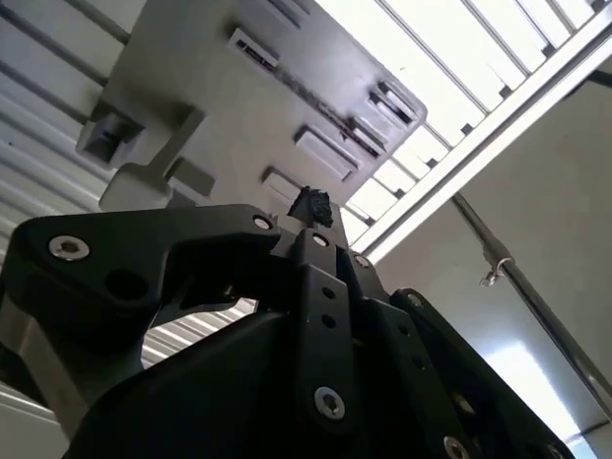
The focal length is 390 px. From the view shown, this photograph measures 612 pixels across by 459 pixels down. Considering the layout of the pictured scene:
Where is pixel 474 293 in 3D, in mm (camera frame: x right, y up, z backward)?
(660, -249, -1524)

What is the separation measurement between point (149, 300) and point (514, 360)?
204.8 centimetres

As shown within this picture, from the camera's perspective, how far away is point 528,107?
32.3cm

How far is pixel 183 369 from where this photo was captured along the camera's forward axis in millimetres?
64

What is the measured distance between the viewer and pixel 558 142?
3.913 feet

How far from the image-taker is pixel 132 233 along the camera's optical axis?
8.1 cm

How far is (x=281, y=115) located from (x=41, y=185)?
230 millimetres

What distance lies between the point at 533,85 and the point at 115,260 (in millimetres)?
348

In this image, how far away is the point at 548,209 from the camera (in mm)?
1325

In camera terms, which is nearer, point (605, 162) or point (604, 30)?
point (604, 30)

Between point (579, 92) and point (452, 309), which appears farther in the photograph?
point (452, 309)

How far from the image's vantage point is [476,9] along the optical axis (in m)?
0.282

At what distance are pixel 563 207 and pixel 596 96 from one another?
0.373 metres

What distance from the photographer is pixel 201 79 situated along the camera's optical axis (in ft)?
0.985

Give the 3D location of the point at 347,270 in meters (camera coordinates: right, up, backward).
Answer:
(0.012, -0.012, -0.117)

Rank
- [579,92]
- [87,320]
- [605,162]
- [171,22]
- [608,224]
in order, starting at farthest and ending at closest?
1. [608,224]
2. [605,162]
3. [579,92]
4. [171,22]
5. [87,320]

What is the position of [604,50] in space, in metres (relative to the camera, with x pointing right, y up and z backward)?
(0.231, 0.138, -0.298)

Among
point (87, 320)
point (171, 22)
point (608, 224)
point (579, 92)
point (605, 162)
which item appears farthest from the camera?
point (608, 224)

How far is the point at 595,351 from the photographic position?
174.6cm

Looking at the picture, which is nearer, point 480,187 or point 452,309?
point 480,187

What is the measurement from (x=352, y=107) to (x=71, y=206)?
27.4cm

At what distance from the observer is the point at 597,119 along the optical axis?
115.9 cm

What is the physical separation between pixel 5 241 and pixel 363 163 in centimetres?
35.8
